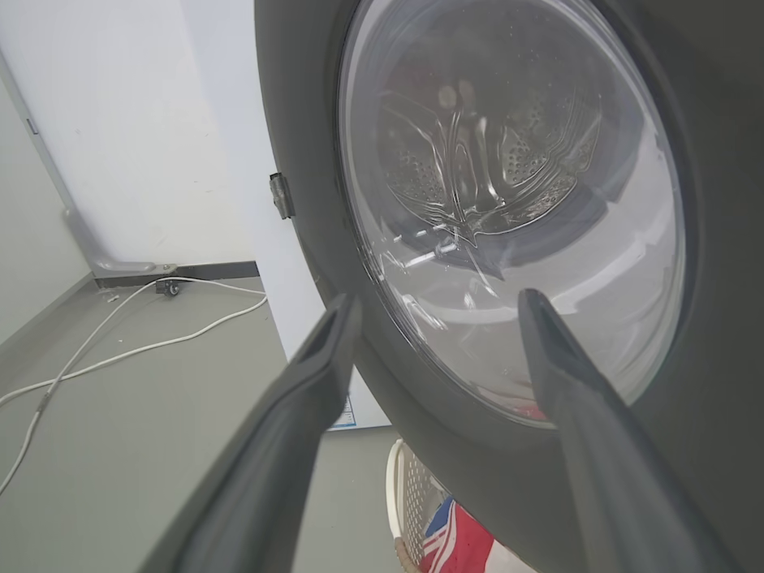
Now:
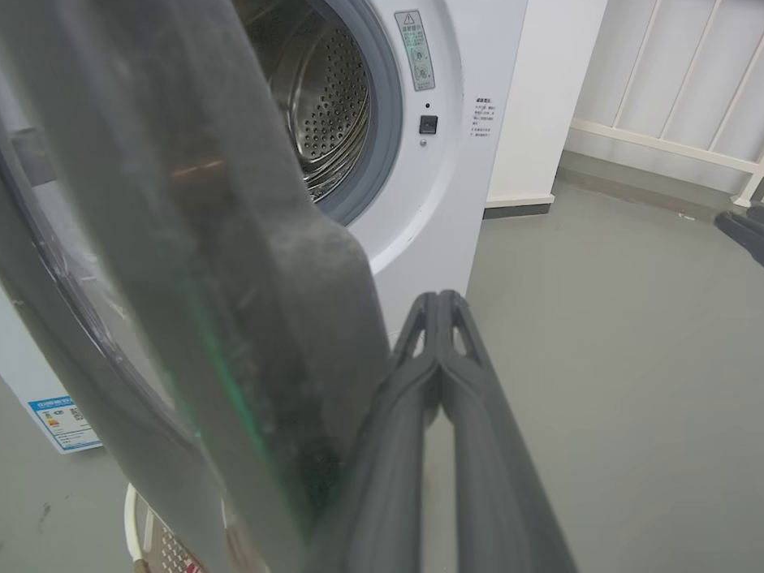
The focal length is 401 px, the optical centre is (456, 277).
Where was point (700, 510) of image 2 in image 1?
out of view
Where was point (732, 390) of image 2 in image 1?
out of view
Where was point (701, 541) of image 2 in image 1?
out of view
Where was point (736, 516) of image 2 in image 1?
out of view
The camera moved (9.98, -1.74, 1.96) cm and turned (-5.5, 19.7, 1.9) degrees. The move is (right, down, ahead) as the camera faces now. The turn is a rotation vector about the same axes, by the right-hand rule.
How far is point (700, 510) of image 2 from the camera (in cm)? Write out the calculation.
Match in image 1: out of view, so can't triangulate
Depth by eye ≈ 63.6 cm
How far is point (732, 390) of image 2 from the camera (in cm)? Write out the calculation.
Match in image 1: out of view, so can't triangulate
Depth by eye ≈ 85.2 cm
